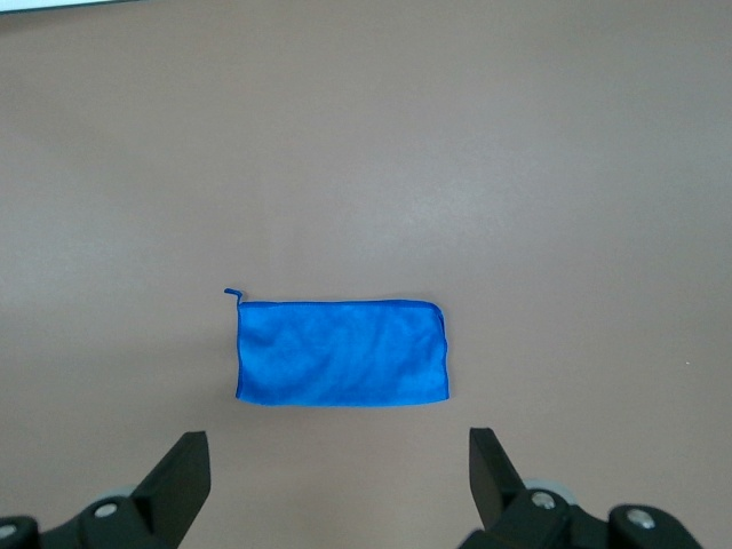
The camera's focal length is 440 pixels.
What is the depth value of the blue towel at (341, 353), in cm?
About 61.9 cm
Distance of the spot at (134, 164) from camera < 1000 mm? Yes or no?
Yes
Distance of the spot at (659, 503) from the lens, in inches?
About 25.0 in
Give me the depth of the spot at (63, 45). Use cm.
About 59.8 cm
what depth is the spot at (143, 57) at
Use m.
About 0.598 m
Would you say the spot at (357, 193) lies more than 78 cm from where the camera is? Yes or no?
No
